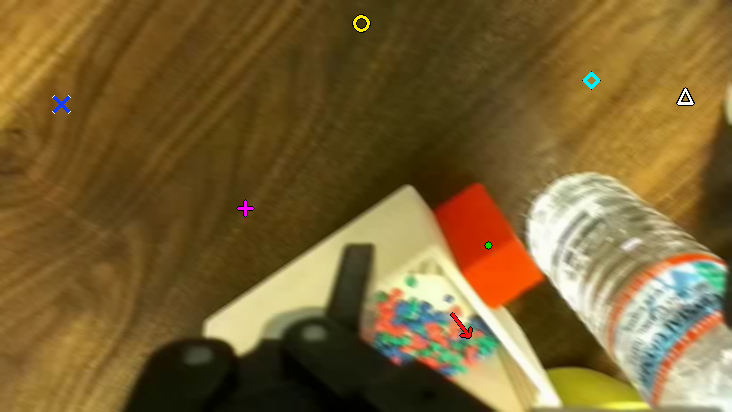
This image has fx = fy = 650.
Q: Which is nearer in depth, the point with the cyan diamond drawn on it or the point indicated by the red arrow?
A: point with the cyan diamond drawn on it
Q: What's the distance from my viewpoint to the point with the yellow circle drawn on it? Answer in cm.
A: 29.4
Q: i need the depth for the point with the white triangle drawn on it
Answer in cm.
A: 33.4
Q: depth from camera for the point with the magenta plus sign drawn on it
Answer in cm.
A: 33.1
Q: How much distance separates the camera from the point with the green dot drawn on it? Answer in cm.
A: 29.8
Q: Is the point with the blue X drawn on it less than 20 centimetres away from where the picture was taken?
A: No.
